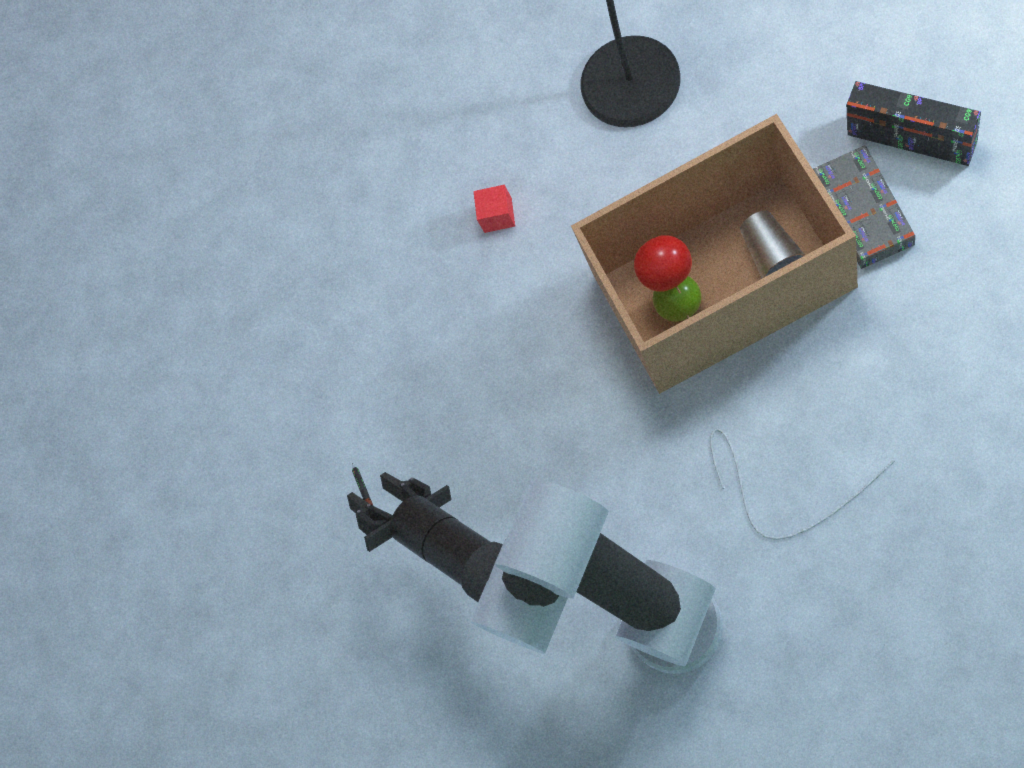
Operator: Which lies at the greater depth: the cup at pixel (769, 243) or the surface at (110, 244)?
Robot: The surface at (110, 244)
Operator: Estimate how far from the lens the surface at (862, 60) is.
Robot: 2.14 metres
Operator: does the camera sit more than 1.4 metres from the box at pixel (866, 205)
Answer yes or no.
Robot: Yes
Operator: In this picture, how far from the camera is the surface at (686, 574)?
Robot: 1.82 metres
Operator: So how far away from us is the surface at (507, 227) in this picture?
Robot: 2.18 metres
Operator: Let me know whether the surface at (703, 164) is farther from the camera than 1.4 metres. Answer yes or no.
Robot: Yes
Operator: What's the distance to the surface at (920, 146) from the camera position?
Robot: 2.05 metres
